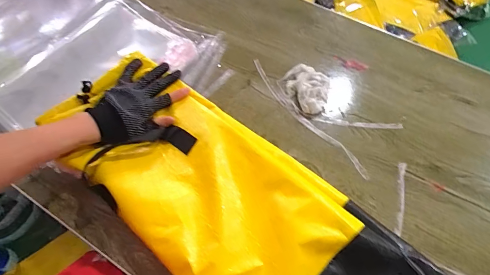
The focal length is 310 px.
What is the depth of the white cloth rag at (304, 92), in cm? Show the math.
Edges: (286, 72), (323, 110)
Actual size ≈ 9.2 cm
Size in pixels = sqrt((323 - 286)^2 + (110 - 72)^2) = 53 px
Distance = focal length * actual size / size in pixels = 310 * 9.2 / 53 = 53.8 cm
